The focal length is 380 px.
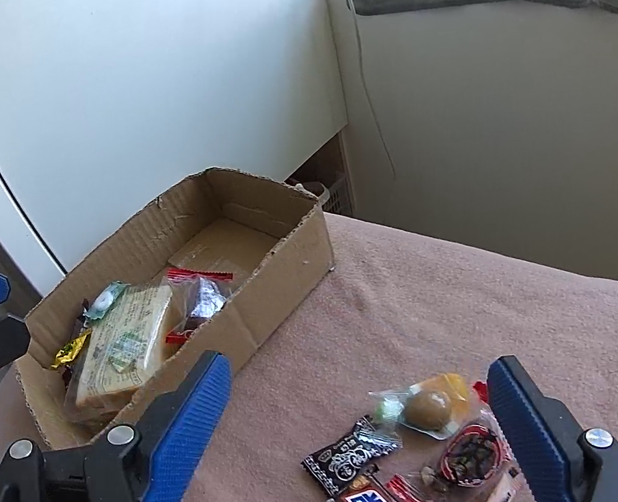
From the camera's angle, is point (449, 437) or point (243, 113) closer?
point (449, 437)

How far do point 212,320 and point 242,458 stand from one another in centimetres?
9.0

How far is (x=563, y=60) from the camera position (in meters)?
0.44

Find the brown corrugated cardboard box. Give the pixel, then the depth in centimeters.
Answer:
(286, 294), 27.1 centimeters

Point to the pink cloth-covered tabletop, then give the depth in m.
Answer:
[602, 347], 0.198 m

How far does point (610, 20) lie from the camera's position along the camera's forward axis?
0.35 metres

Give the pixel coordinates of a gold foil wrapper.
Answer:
[70, 350]

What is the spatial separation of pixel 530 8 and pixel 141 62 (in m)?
0.55

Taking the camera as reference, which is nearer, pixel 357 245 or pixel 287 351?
pixel 287 351

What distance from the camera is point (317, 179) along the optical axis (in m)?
0.90

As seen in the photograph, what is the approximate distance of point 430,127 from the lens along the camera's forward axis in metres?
0.67

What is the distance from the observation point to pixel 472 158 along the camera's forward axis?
65.5cm

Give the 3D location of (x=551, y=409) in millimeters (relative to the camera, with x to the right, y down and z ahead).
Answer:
(57, 38, 73)

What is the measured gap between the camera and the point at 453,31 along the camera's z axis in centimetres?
52.6

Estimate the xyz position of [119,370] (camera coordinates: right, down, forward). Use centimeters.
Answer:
(-13.5, 8.2, 23.6)

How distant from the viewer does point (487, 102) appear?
1.870 feet

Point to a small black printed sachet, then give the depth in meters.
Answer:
[351,456], 0.192 meters

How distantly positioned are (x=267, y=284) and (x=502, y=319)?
16.3 cm

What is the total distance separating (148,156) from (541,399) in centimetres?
48.0

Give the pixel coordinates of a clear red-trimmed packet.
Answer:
[467,469]

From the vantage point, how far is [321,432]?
0.22 meters

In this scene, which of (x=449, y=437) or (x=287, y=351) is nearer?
(x=449, y=437)
